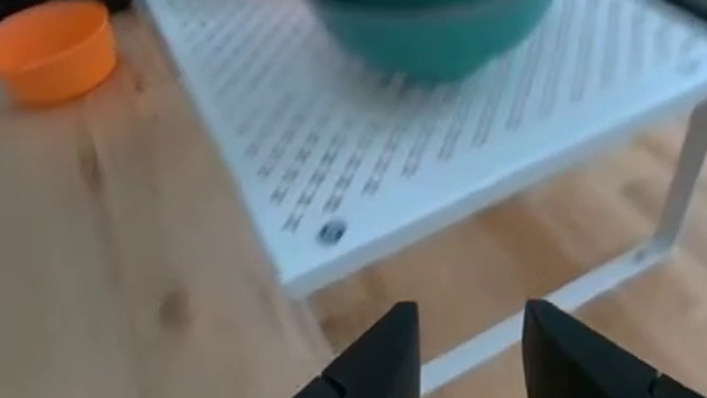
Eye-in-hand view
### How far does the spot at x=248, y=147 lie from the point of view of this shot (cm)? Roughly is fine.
25 cm

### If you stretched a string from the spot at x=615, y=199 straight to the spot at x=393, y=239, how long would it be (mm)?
228 mm

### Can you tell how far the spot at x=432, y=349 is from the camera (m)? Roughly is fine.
0.32 m

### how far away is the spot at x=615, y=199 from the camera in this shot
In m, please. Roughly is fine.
0.36 m

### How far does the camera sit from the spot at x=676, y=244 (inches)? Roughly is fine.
13 in

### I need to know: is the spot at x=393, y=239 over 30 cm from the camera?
No

